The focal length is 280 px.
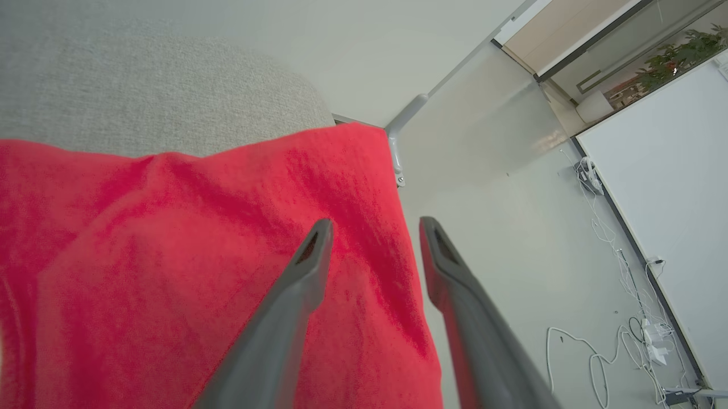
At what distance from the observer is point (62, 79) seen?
0.157 meters

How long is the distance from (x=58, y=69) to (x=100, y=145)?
5.9cm

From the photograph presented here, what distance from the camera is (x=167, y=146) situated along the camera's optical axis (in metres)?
0.177

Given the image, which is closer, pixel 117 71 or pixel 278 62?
pixel 117 71

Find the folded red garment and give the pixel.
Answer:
(171,255)

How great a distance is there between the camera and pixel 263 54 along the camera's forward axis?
27.9 centimetres

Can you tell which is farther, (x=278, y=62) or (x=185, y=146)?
(x=278, y=62)

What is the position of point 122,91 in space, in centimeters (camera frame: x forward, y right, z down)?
(17.5, -15.6, -7.3)

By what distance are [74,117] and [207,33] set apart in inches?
5.53

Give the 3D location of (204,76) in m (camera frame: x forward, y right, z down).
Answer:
(0.219, -0.127, -0.101)

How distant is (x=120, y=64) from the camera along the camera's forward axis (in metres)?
0.182

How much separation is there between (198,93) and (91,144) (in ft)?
0.267

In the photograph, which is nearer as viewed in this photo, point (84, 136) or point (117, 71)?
point (84, 136)

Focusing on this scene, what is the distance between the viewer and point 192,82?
0.211 metres

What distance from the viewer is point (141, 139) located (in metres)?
0.170

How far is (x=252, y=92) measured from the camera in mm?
243

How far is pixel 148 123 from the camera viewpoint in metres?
0.176

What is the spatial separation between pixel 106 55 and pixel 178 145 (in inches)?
3.13
